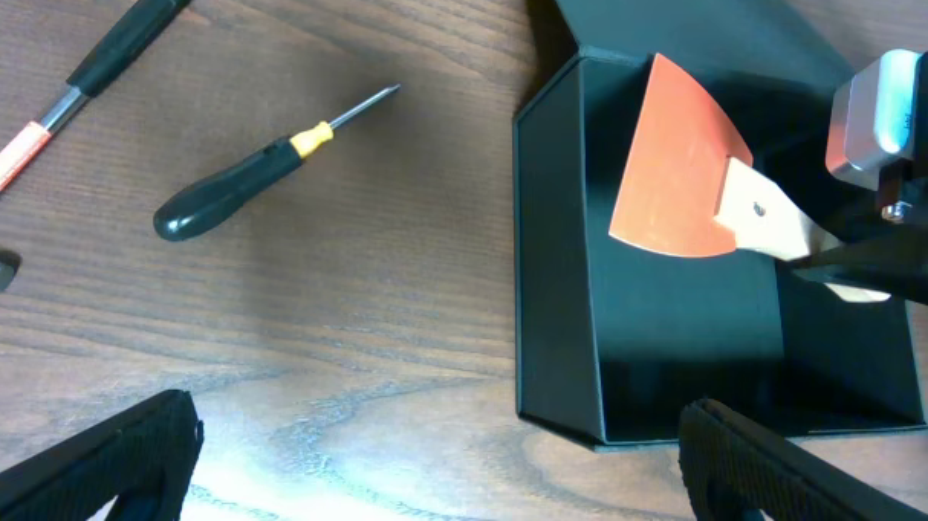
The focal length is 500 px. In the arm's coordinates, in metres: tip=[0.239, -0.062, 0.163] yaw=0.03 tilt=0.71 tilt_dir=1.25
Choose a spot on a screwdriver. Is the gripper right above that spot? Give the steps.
Screwdriver: pixel (199, 208)
Where the gripper would land: (345, 376)
Gap right in the picture ≈ -0.076 m
Gap up in the picture ≈ 0.080 m
Picture right, in the arm's axes = (cos(yaw), sin(yaw)) = (cos(0.03), sin(0.03)) = (1.000, 0.030)
Picture up, in the arm's axes = (-sin(yaw), cos(yaw)) = (-0.030, 1.000)
Move = gap right × picture right + gap up × picture up = -0.076 × (1.000, 0.030) + 0.080 × (-0.030, 1.000) = (-0.078, 0.078) m
New position = tip + move = (0.239, -0.062) + (-0.078, 0.078) = (0.161, 0.016) m
Distance to move = √((-0.078)² + 0.078²) = 0.110 m
Lined up (within 0.02 m)? 0.110 ≥ 0.02, so no
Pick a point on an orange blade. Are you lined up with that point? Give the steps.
Orange blade: pixel (688, 138)
Where the gripper would land: (345, 376)
Gap right in the picture ≈ 0.143 m
Gap up in the picture ≈ 0.111 m
Picture right, in the arm's axes = (cos(yaw), sin(yaw)) = (cos(0.03), sin(0.03)) = (1.000, 0.030)
Picture up, in the arm's axes = (-sin(yaw), cos(yaw)) = (-0.030, 1.000)
Move = gap right × picture right + gap up × picture up = 0.143 × (1.000, 0.030) + 0.111 × (-0.030, 1.000) = (0.140, 0.115) m
New position = tip + move = (0.239, -0.062) + (0.140, 0.115) = (0.379, 0.053) m
Distance to move = √(0.140² + 0.115²) = 0.181 m
Lined up (within 0.02 m)? 0.181 ≥ 0.02, so no
